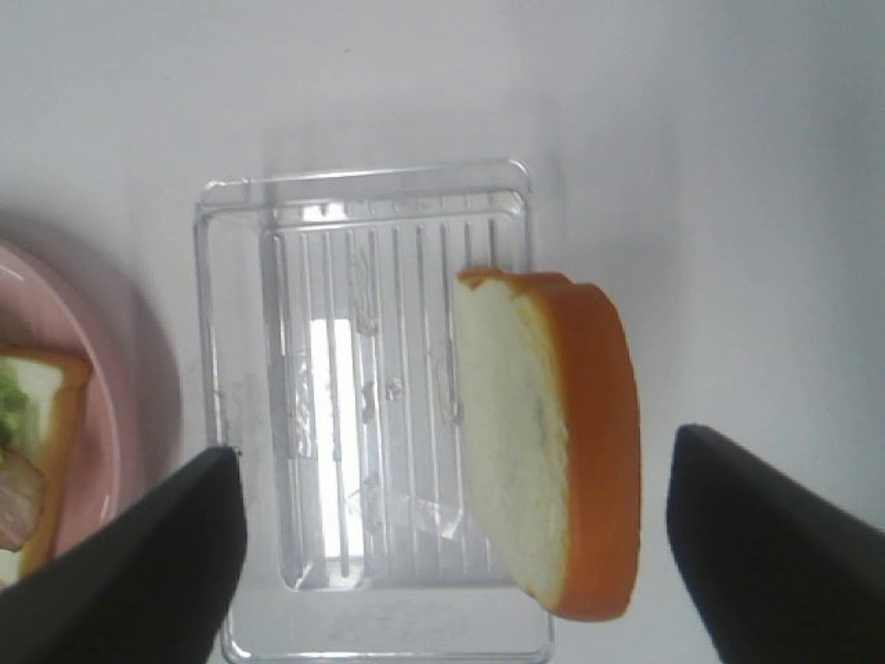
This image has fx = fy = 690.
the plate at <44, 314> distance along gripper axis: 206 mm
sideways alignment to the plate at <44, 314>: left by 181 mm
